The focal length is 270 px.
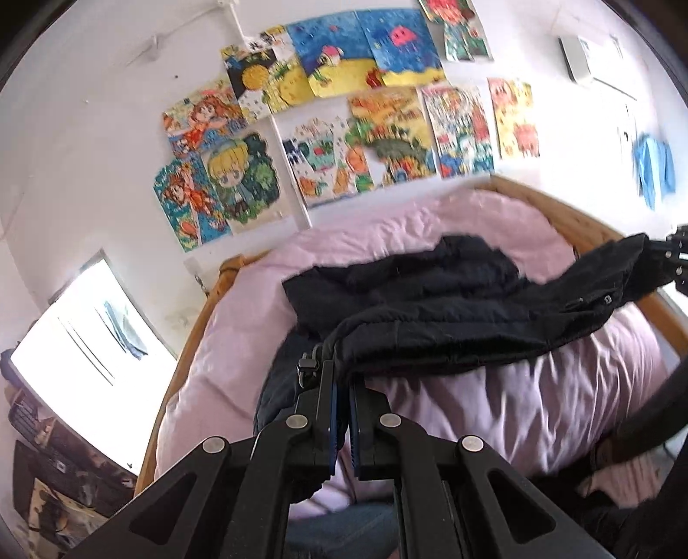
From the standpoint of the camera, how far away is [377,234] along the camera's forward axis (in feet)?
2.64

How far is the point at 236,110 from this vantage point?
76.0cm

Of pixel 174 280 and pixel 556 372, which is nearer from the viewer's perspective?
pixel 556 372

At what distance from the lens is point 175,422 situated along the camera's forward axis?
31.6 centimetres

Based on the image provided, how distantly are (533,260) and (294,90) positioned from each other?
0.88 m

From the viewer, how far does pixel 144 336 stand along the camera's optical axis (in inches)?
47.24

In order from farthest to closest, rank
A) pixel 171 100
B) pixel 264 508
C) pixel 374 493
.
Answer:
pixel 171 100 > pixel 374 493 > pixel 264 508

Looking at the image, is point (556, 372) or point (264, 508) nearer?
point (264, 508)

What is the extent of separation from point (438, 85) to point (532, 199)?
0.52 m

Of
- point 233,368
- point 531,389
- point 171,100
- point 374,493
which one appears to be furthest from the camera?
point 171,100

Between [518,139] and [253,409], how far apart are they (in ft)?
4.19

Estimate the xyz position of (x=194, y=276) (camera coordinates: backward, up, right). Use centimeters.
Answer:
(-106.1, 2.2, -65.2)

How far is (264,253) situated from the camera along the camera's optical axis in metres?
1.00

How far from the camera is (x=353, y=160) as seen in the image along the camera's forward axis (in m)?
0.90

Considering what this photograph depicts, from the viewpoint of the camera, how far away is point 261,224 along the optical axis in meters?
0.98

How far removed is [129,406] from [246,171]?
5.776ft

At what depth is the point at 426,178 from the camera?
3.107 feet

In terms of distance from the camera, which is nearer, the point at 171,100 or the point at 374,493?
the point at 374,493

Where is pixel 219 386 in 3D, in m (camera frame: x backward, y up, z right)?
(-0.373, -0.167, -0.198)

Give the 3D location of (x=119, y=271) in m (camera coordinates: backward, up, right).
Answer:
(-1.004, 0.067, -1.115)

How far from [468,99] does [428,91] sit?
0.16m

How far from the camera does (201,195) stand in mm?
900

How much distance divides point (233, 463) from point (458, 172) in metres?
1.11
